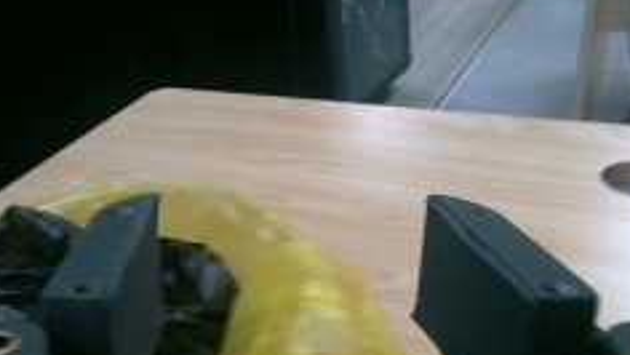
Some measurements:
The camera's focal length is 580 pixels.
What's the distance from my viewpoint to pixel (327, 214) (centimetres)? Format: JSON Answer: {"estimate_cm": 46.8}
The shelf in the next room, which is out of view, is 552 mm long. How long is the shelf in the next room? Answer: The shelf in the next room is 552 mm long.
Distance of pixel (521, 17) from the lens (centimetres)? Format: JSON Answer: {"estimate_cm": 251.7}
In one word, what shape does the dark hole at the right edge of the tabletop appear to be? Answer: Round
In terms of distance to the camera, which is greater: pixel (433, 153) or pixel (561, 345)? Format: JSON Answer: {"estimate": "pixel (433, 153)"}
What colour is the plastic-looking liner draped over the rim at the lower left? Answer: Yellow
Estimate depth: the black material at (12, 249). Report lengths in centimetres. Format: JSON Answer: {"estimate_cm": 20.3}
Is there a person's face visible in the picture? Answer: No
